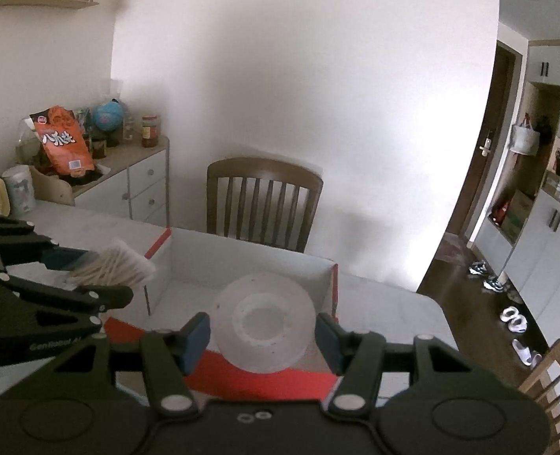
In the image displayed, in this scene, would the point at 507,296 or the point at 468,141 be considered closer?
the point at 468,141

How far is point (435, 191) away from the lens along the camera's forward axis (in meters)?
1.108

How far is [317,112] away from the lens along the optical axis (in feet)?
3.483

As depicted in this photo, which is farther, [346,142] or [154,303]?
[346,142]

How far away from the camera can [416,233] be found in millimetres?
1212

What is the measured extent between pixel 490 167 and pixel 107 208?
3041mm

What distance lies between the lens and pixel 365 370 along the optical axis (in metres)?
0.070

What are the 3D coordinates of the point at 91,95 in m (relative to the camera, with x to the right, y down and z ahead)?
(-0.810, -0.600, 1.002)

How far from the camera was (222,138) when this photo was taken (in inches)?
45.85

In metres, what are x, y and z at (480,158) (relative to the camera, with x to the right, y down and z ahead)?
(1.958, -0.704, 2.328)

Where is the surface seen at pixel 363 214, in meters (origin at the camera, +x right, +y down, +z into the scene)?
(0.357, -0.058, 1.219)

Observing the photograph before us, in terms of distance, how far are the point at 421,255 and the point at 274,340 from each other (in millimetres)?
1307

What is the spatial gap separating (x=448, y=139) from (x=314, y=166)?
1.879 ft

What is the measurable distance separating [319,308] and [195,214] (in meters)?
1.002

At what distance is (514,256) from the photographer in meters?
1.834

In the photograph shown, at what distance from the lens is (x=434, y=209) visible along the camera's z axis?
3.760 feet

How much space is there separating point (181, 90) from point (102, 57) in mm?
432

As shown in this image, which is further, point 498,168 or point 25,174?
point 498,168

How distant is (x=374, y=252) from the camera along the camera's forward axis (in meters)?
1.293

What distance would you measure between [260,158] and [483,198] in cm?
242.0

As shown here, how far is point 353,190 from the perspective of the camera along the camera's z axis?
1181 millimetres

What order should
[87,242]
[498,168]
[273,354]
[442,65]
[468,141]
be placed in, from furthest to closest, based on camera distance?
[498,168]
[468,141]
[442,65]
[87,242]
[273,354]

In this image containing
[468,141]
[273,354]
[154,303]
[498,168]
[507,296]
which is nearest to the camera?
[273,354]
